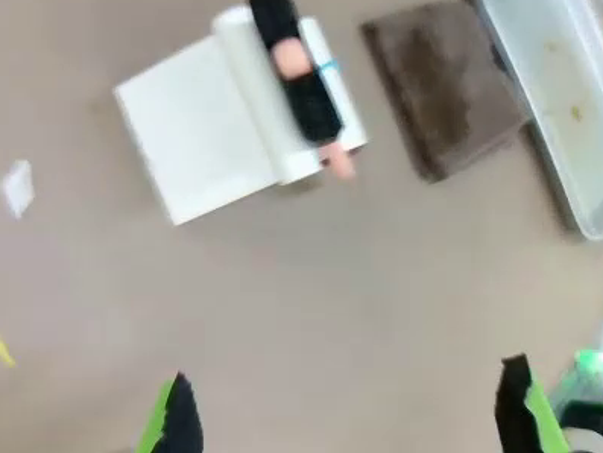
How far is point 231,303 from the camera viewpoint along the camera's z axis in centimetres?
37.9

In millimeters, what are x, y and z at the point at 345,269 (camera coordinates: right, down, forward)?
(35, 34, 435)

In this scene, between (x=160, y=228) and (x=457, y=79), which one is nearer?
(x=160, y=228)

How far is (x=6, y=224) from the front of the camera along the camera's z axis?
306 mm

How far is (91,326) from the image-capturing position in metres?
0.326

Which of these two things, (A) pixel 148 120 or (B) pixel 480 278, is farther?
(B) pixel 480 278

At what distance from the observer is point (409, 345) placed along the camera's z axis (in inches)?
18.03

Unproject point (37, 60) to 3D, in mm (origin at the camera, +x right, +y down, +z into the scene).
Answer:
(-177, -110, 328)

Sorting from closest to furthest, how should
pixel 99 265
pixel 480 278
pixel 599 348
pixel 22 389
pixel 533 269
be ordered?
pixel 22 389
pixel 99 265
pixel 480 278
pixel 533 269
pixel 599 348

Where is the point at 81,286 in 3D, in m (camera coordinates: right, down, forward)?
(-0.138, 0.038, 0.326)

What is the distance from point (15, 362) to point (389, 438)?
297 millimetres

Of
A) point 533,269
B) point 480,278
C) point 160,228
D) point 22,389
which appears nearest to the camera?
point 22,389

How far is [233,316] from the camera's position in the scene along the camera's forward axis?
0.378 metres

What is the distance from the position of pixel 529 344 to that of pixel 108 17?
50.8cm

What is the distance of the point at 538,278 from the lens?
1.872ft

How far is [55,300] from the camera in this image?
316 mm

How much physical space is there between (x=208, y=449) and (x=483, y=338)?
290 millimetres

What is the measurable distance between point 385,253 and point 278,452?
0.606 feet

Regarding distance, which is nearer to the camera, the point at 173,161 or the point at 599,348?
the point at 173,161

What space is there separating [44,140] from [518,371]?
0.310 m

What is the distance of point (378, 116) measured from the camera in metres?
0.480

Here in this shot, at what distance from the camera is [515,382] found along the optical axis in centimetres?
12.1

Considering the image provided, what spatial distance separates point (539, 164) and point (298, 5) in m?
0.347
